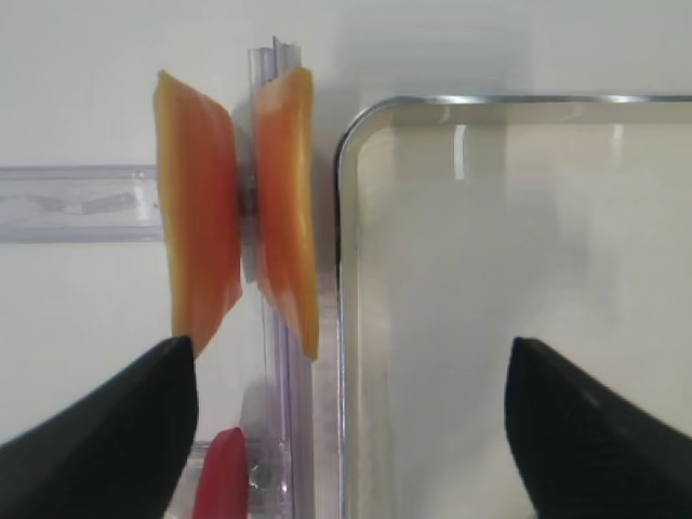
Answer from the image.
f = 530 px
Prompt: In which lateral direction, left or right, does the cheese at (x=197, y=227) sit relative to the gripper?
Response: Left.

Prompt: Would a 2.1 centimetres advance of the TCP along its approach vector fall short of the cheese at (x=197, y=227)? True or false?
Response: True.

